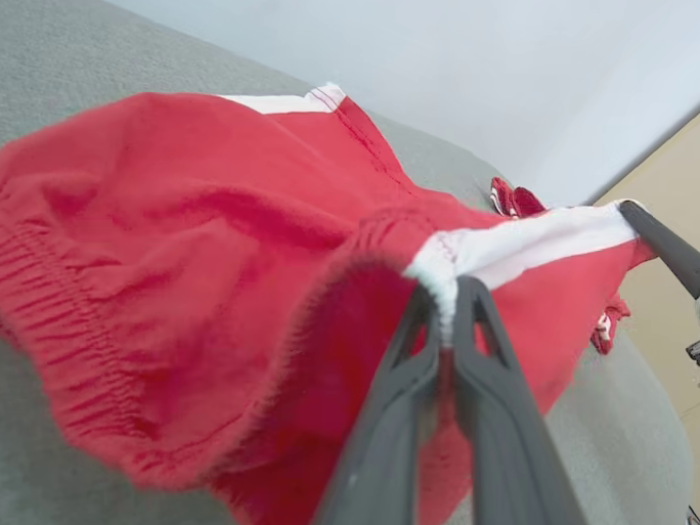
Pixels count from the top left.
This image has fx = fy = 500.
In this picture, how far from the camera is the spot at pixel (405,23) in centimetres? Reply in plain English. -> Looks like 62.3 centimeters.
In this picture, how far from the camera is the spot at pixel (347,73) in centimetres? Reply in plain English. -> Looks like 64.6 centimeters.
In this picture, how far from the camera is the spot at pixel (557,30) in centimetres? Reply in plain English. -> Looks like 74.9 centimeters.
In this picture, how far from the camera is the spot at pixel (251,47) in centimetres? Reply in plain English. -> Looks like 56.2 centimeters.
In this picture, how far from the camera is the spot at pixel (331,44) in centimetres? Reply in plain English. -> Looks like 60.2 centimeters.
